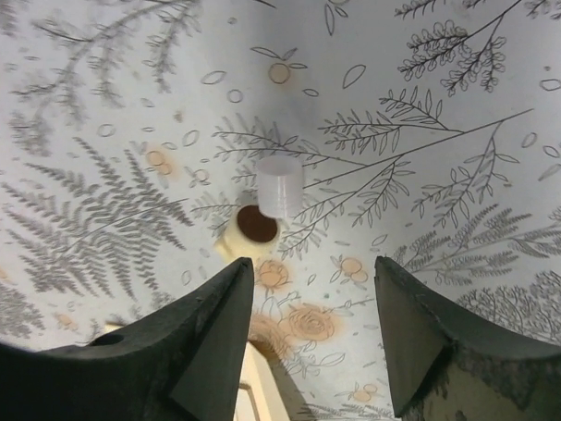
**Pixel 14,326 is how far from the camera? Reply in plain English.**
0.332 m from the camera.

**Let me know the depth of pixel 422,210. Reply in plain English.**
Around 0.170 m.

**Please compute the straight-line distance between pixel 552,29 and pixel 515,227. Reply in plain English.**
Roughly 0.077 m in a straight line.

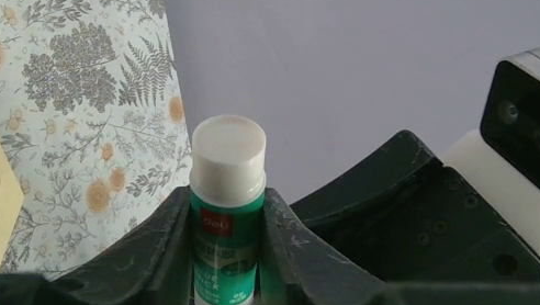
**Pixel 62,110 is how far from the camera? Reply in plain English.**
0.492 m from the camera.

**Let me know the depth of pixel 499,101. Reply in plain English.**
Around 0.190 m.

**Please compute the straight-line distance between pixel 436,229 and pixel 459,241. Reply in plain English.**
Roughly 0.010 m in a straight line.

